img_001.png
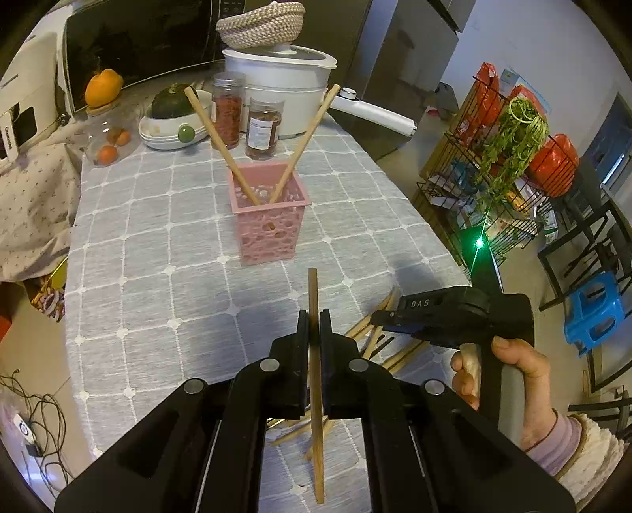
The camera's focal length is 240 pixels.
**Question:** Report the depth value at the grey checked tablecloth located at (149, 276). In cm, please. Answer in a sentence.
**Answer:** The grey checked tablecloth located at (149, 276) lies at roughly 25.3cm from the camera.

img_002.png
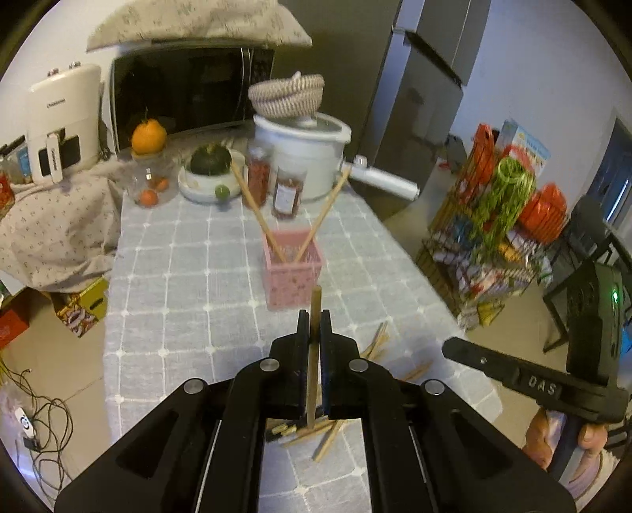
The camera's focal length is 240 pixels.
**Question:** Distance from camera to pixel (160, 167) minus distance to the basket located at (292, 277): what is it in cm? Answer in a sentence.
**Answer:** From the camera, pixel (160, 167) is more distant than the basket located at (292, 277) by 13.2cm.

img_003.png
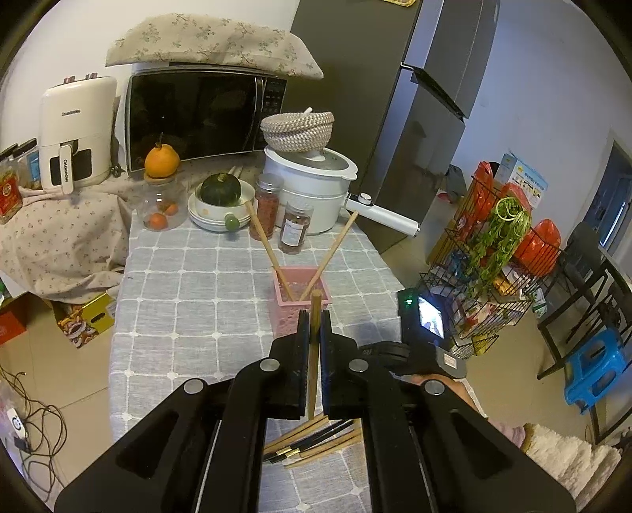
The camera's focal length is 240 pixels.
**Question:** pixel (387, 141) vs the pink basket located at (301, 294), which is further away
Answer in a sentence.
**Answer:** Given pixel (387, 141) and the pink basket located at (301, 294), the farther one from the lens is pixel (387, 141).

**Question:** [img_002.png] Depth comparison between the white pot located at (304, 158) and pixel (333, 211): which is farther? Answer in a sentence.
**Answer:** Looking at the white pot located at (304, 158) and pixel (333, 211), the one further back is pixel (333, 211).

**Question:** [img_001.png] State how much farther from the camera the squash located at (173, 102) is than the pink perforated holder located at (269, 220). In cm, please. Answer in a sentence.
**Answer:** From the viewpoint, the squash located at (173, 102) is farther than the pink perforated holder located at (269, 220) by approximately 8.7cm.

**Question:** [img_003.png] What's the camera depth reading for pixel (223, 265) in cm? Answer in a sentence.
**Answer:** The camera depth at pixel (223, 265) is 47.3cm.

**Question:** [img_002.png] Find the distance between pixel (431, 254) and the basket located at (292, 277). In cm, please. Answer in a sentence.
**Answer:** The distance of pixel (431, 254) from the basket located at (292, 277) is about 56.3cm.

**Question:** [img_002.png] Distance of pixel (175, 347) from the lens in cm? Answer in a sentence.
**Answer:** Pixel (175, 347) sits 28.5cm from the camera.

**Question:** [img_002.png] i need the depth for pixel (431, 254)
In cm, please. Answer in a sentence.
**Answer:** Judging by eye, pixel (431, 254) is 71.7cm from the camera.

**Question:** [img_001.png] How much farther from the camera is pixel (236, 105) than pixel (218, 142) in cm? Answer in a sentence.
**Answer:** Relative to the camera, pixel (236, 105) is deeper than pixel (218, 142) by 12.6cm.

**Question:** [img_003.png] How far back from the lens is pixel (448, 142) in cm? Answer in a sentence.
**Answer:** The distance from the camera to pixel (448, 142) is 97.6cm.

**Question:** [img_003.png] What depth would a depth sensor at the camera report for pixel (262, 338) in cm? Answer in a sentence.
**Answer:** Seen from the camera, pixel (262, 338) lies at a depth of 37.6cm.

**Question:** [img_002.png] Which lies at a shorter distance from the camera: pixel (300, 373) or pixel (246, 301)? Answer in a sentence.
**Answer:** Looking at pixel (300, 373) and pixel (246, 301), the camera sits closer to pixel (300, 373).

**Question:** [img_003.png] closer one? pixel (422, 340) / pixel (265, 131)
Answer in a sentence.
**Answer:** Of pixel (422, 340) and pixel (265, 131), the camera is closer to pixel (422, 340).

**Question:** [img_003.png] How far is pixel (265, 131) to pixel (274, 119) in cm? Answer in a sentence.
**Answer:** Measured point to point, pixel (265, 131) and pixel (274, 119) are 3.8cm apart.

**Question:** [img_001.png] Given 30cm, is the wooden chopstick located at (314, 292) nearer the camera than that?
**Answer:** yes

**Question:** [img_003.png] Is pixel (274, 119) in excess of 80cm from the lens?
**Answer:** no

